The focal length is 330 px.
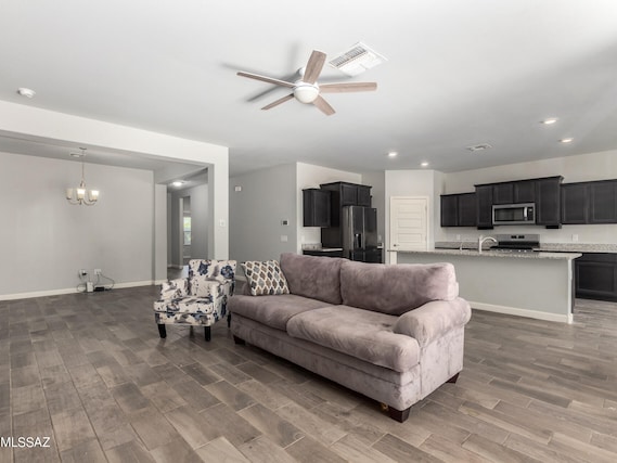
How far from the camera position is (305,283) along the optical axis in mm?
3629

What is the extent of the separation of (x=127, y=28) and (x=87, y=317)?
393cm

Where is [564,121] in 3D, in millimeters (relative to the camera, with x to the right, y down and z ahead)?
(3291, -1409, 4268)

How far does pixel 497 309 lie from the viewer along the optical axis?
15.7ft

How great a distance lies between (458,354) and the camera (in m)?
2.59

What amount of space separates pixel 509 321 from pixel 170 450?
4.22 m

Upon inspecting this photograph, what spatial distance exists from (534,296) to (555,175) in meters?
3.24

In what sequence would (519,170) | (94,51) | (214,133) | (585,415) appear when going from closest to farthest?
(585,415)
(94,51)
(214,133)
(519,170)

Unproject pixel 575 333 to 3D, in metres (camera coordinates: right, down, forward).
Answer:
(3.08, 1.18, 3.83)

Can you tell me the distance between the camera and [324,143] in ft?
17.3

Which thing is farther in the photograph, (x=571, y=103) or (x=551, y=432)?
(x=571, y=103)

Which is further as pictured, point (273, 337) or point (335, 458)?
point (273, 337)

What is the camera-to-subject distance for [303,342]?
270 cm

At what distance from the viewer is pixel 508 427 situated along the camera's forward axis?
6.69 ft

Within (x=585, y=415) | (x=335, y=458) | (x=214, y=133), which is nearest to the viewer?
(x=335, y=458)

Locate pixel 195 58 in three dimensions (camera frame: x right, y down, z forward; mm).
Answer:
(-920, -1411, 2661)

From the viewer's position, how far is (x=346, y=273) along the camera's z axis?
3278 millimetres

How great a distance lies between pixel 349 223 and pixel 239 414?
4851mm

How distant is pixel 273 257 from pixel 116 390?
4.74 m

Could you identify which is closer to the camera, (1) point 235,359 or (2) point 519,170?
(1) point 235,359

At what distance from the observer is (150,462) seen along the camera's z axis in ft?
5.68

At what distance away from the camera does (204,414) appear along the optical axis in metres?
2.17

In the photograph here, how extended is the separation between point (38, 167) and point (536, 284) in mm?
8370
